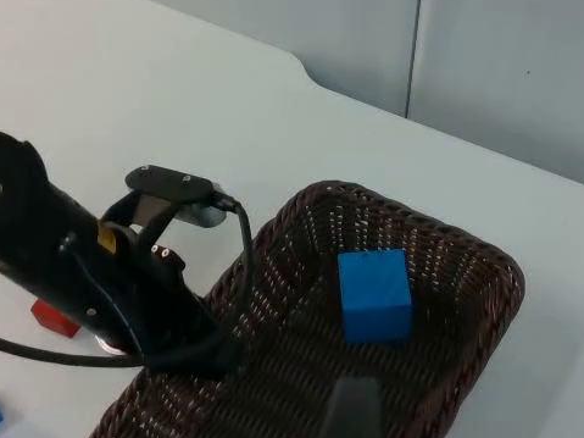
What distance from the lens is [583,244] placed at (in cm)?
63.5

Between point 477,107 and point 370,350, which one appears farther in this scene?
point 477,107

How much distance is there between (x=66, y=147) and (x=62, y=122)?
0.112 ft

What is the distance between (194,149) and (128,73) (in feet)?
0.439

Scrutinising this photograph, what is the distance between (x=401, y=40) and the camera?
2.312 feet

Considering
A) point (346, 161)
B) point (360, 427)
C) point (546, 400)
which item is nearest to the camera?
point (360, 427)

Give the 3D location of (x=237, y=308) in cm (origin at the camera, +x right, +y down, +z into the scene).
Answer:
(-4.0, 6.5, 54.0)

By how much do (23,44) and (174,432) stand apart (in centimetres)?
49.9

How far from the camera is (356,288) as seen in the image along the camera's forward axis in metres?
0.537

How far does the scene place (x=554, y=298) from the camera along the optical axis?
1.983 feet

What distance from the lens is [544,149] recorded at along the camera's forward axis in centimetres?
70.9

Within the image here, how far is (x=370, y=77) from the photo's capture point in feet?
2.507

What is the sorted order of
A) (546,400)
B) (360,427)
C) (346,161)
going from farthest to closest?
(346,161), (546,400), (360,427)

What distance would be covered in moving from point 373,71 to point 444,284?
0.271m

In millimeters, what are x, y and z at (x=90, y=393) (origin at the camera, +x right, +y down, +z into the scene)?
(-153, 133, 575)

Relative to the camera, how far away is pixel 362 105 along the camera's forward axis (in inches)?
29.56

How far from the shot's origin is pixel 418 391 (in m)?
0.548

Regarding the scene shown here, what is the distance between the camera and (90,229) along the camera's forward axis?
429mm

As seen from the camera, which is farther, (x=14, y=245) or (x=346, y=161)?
(x=346, y=161)

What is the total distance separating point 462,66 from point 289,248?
0.821 ft

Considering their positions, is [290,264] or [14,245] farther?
[290,264]

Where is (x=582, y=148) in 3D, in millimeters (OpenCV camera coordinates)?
(269, -66, 682)

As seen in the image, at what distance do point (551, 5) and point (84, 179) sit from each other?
0.438 metres
